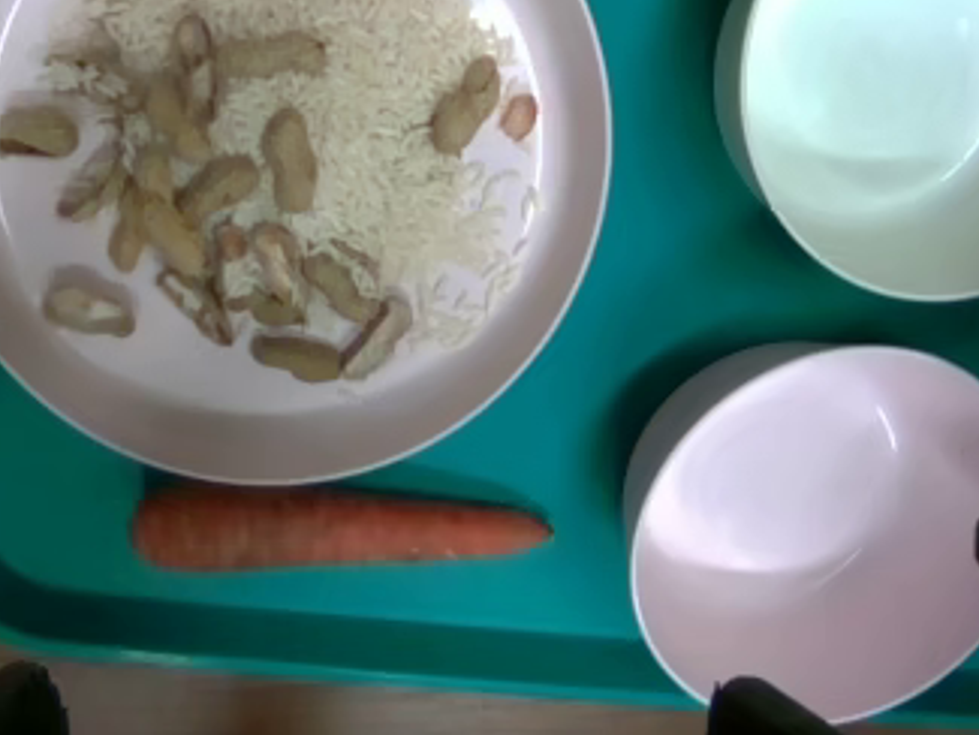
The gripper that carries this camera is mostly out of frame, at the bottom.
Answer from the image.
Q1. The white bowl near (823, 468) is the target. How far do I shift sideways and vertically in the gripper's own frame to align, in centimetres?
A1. The alignment correction needed for the white bowl near (823, 468) in gripper coordinates is 14.2 centimetres to the right and 9.6 centimetres down.

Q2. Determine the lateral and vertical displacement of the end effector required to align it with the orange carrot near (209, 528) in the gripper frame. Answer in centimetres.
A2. You'd move 5.1 centimetres to the left and 9.4 centimetres down.

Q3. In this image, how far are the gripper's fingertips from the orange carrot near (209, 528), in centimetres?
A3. approx 19.6 centimetres

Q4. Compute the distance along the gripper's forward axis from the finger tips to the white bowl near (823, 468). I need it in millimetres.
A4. The white bowl near (823, 468) is 200 millimetres ahead.

